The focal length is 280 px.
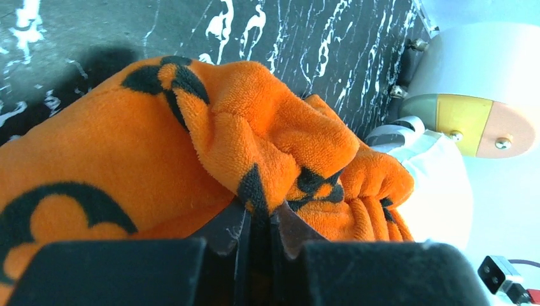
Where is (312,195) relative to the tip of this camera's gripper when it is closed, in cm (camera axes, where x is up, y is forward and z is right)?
(-0.4, 0.1, 2.8)

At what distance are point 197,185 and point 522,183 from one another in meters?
0.833

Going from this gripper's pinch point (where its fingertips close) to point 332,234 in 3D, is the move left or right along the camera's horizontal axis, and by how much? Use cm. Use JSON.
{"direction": "right", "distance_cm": 4.4}

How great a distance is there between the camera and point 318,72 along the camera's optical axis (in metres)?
0.345

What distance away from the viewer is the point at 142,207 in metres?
0.126

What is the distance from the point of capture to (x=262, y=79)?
12.9 cm

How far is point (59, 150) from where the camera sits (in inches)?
4.54

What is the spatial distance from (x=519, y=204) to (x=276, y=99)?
0.815 metres

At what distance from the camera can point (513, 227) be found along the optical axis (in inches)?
26.14

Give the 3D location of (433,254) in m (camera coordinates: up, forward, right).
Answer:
(-0.012, 0.032, 0.020)

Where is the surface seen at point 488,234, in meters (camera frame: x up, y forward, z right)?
(-0.202, 0.695, 0.571)

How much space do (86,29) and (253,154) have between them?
0.124 meters

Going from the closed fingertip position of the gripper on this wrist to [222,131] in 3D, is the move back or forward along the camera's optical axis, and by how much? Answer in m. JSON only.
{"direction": "back", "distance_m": 0.031}

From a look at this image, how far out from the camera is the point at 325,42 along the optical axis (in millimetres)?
337

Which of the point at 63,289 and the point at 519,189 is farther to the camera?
the point at 519,189

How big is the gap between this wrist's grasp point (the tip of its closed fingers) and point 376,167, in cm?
10.3

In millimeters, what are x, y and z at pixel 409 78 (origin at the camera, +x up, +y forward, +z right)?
(183, 648, 342)

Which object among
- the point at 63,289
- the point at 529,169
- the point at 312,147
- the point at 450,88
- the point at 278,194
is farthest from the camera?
the point at 529,169

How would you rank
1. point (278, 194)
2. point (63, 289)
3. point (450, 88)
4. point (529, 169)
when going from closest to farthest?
point (63, 289) → point (278, 194) → point (450, 88) → point (529, 169)

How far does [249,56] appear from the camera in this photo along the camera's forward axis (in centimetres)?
25.0

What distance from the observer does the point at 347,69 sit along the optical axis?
403 millimetres

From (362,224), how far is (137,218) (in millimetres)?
137

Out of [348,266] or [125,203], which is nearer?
[348,266]

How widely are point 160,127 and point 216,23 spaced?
0.410 feet

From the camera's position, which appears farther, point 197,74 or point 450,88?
point 450,88

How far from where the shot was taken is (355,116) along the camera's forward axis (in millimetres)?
470

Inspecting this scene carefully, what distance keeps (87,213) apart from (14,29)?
97 millimetres
